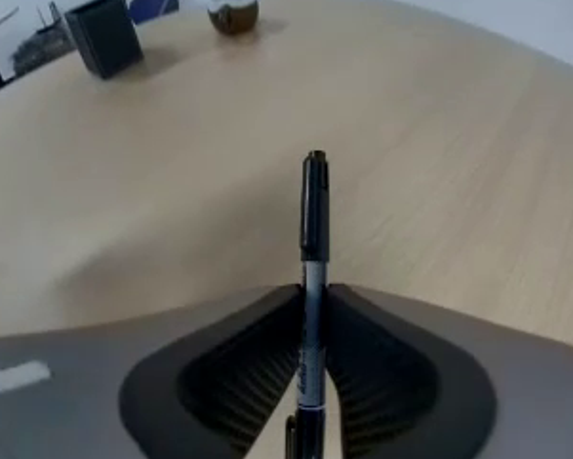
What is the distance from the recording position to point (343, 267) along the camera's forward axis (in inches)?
9.33

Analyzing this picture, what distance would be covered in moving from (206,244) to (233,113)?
0.182 metres

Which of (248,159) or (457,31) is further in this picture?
(457,31)

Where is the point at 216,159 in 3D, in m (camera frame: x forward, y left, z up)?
(0.306, 0.078, 0.074)

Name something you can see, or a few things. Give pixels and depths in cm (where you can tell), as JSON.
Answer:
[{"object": "tabletop", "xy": [476, 141], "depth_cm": 29.4}, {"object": "marker", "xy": [315, 218]}]

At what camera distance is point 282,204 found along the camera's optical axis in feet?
0.889

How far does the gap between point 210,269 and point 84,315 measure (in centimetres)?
11.7

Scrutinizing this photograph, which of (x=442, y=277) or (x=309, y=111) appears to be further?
(x=309, y=111)

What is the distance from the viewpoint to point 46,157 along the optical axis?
1.079ft

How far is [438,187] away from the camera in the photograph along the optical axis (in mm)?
267

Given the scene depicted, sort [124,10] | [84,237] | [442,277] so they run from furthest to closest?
[124,10] > [84,237] > [442,277]

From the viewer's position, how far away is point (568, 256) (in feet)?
0.702

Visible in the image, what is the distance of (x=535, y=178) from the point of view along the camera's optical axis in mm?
260

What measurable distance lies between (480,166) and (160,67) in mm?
505

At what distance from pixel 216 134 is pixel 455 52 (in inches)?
17.85

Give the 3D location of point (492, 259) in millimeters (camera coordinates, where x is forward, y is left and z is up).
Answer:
(225, -178, -36)

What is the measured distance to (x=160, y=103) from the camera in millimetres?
366

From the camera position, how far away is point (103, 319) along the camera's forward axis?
22.7 centimetres
